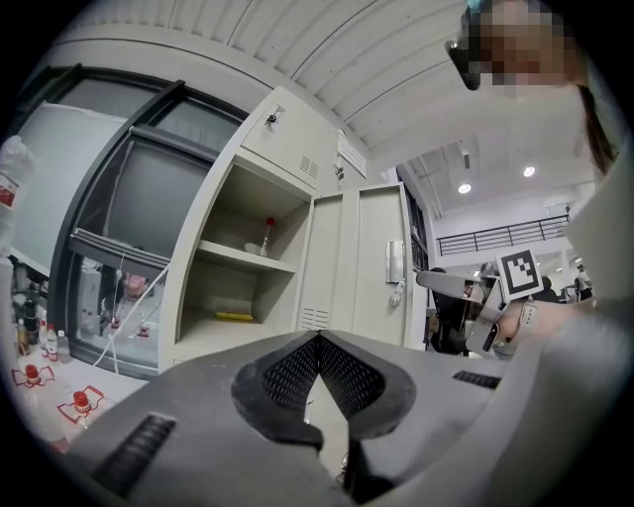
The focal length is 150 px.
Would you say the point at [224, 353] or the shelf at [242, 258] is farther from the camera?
the shelf at [242, 258]
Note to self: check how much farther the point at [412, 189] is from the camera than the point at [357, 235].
395 centimetres
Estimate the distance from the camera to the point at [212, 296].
54 centimetres
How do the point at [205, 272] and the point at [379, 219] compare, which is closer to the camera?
the point at [379, 219]
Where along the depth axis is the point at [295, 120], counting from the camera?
44 centimetres
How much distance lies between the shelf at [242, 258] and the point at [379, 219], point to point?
34 centimetres
